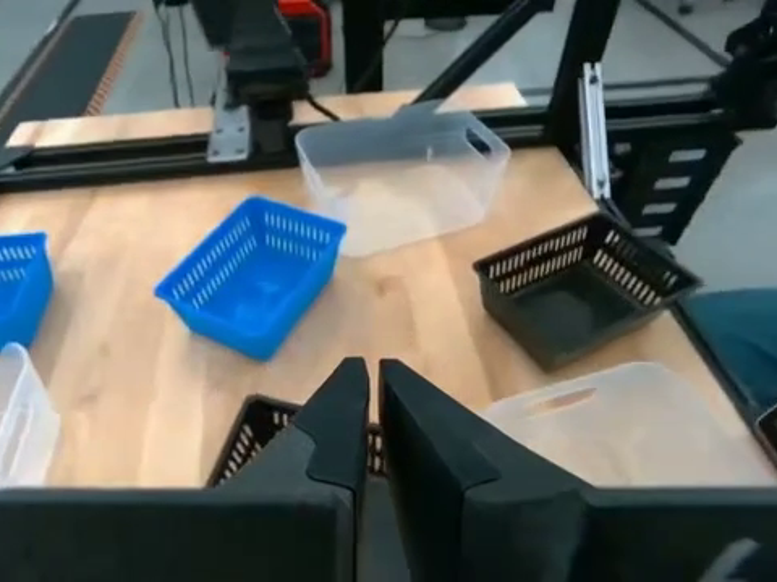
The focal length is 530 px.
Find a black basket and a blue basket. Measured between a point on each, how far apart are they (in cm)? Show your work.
Black basket: at (577, 283), depth: about 49.8 cm
Blue basket: at (240, 290), depth: about 51.7 cm
Difference across the image: about 32.3 cm
Depth difference = 51.7 - 49.8 = 1.9 cm
Total distance = sqrt(difference across the image^2 + depth difference^2) = sqrt(32.3^2 + 1.9^2) = 32.4 cm
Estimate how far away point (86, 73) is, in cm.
276.6
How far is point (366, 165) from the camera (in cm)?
64.9
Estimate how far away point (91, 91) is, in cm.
263.0
